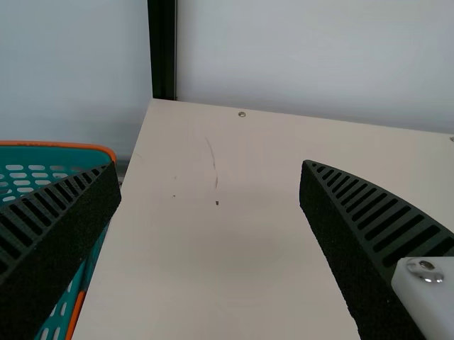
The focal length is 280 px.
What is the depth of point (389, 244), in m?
0.073
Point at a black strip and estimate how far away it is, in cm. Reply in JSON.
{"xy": [159, 58], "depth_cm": 46.2}
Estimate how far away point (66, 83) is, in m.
0.539
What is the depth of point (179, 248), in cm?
32.2
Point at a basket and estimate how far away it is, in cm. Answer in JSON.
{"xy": [30, 164], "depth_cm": 47.5}
